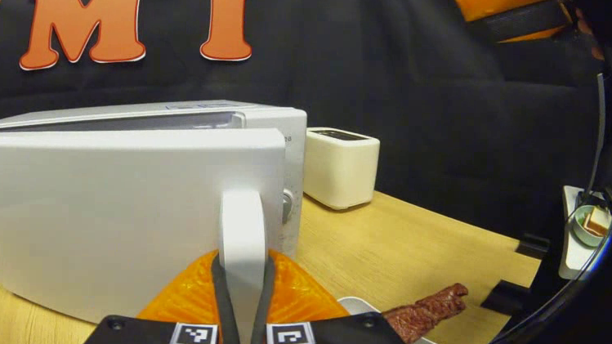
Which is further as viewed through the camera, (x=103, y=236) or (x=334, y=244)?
(x=334, y=244)

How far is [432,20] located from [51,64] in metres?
1.22

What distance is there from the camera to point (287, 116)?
0.25m

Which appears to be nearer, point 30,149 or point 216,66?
point 30,149

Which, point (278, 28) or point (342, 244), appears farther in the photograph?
point (278, 28)

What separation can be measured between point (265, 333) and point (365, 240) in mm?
384

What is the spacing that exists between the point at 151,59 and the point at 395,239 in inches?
28.51

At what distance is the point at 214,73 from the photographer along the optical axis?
2.114 ft

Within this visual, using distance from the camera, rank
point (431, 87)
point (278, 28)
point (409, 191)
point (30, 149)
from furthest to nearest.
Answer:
point (409, 191) > point (431, 87) > point (278, 28) > point (30, 149)

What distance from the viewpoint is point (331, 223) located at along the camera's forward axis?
0.49 metres

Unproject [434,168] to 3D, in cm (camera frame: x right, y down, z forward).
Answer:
(46.7, 0.3, 86.6)

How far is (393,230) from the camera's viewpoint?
46.6 centimetres

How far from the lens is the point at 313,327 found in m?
0.07

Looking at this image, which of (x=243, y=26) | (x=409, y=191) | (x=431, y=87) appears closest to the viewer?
(x=243, y=26)

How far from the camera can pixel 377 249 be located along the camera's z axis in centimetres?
40.4

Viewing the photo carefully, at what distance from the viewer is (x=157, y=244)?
0.14 meters

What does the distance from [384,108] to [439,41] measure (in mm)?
372

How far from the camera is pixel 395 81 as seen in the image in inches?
35.89

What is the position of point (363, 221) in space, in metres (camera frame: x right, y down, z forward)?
(0.115, 0.111, 0.497)

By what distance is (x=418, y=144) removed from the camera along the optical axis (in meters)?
0.90

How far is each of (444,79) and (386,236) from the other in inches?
26.55

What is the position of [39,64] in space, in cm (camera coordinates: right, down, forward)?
(-64.0, -28.6, 33.2)

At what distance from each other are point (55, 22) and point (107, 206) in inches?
27.03
